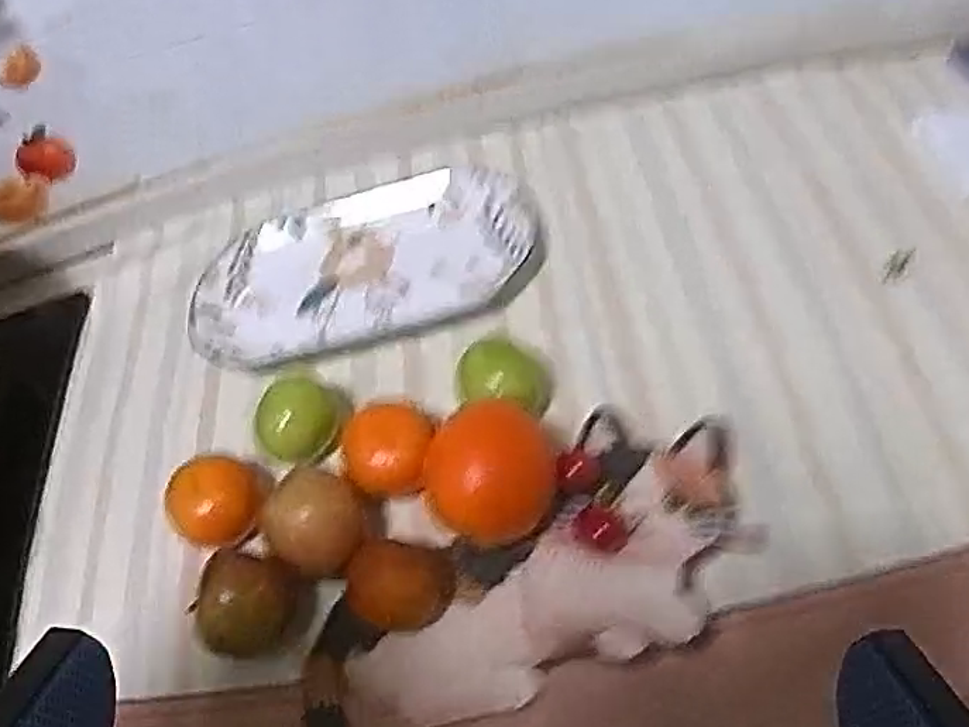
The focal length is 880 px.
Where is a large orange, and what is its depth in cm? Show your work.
Location: (492, 469)
Endpoints: (490, 400), (490, 547)
Size in the image = 547 - 400 = 147 px
True size ≈ 8.3 cm
Depth = focal length · true size / size in the image = 880 · 8.3 / 147 = 49.7 cm
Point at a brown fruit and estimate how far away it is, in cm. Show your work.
Location: (312, 520)
Endpoints: (276, 487), (352, 553)
Size in the image = √((352 - 276)² + (553 - 487)²) = 101 px
True size ≈ 5.9 cm
Depth = focal length · true size / size in the image = 880 · 5.9 / 101 = 51.4 cm
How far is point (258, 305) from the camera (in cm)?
68.5
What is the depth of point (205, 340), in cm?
64.8
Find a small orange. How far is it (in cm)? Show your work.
Location: (382, 442)
Endpoints: (374, 495), (395, 403)
Size in the image = √((395 - 374)² + (495 - 403)²) = 94 px
True size ≈ 5.8 cm
Depth = focal length · true size / size in the image = 880 · 5.8 / 94 = 54.3 cm
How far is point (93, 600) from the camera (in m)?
0.555
